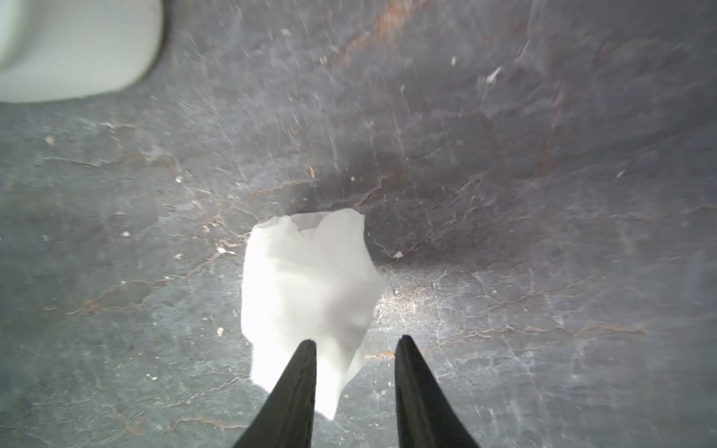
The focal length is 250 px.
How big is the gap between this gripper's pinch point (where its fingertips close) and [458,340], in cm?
8.0

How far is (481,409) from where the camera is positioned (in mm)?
150

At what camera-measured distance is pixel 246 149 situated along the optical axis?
5.76 inches

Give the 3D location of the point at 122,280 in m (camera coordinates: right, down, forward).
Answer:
(-0.164, 0.043, 0.178)

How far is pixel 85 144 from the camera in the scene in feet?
0.538

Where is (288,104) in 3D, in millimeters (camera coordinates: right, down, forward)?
(-35, -58, 138)

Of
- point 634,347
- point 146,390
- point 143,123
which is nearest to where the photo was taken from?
point 634,347

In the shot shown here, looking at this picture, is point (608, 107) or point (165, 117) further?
point (165, 117)

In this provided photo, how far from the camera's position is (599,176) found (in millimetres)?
120

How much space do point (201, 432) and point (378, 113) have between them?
0.813 feet

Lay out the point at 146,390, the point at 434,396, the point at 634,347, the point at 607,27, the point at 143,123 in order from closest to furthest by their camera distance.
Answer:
the point at 434,396
the point at 607,27
the point at 634,347
the point at 143,123
the point at 146,390

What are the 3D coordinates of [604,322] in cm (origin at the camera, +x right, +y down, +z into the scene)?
(13.1, 5.1, 13.0)

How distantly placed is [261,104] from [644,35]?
181 mm

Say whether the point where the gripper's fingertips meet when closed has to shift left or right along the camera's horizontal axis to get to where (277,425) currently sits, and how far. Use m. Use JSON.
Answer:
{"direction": "left", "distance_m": 0.019}

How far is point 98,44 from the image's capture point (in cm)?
11.1

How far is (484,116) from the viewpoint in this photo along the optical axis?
123 millimetres

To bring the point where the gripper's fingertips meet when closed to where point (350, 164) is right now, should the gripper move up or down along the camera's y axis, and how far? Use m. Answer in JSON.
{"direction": "up", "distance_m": 0.078}

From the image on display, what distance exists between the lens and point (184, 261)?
0.167 m

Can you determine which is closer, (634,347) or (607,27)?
(607,27)

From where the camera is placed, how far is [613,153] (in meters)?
0.117

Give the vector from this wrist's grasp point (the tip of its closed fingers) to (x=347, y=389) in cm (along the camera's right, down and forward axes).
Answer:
(-0.4, 5.4, 6.8)

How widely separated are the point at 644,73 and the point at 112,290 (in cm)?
32.9

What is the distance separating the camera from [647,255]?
4.80 inches

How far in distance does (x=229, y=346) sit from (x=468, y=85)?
8.15 inches

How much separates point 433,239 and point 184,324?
0.579 ft

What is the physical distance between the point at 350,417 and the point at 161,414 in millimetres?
150
